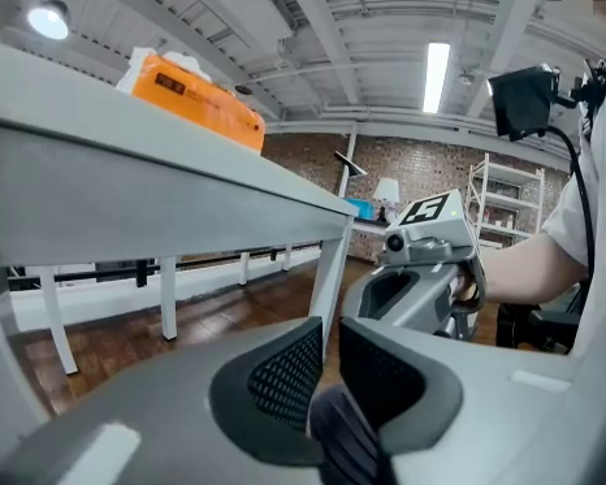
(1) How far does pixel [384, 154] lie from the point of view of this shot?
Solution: 3.17 m
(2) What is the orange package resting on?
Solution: The orange package is on top of the white table.
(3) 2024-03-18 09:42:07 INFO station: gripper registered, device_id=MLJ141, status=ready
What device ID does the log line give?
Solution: MLJ141
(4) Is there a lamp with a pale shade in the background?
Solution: Yes, a lamp with a pale shade stands in the background.
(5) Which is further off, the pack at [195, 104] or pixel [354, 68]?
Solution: Pixel [354, 68]
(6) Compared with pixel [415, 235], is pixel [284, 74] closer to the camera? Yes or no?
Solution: No
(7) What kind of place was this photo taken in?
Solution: It is an indoor room with a brick wall, a brown wooden floor and a white ceiling with exposed beams.
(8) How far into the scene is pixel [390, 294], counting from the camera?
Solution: 0.17 m
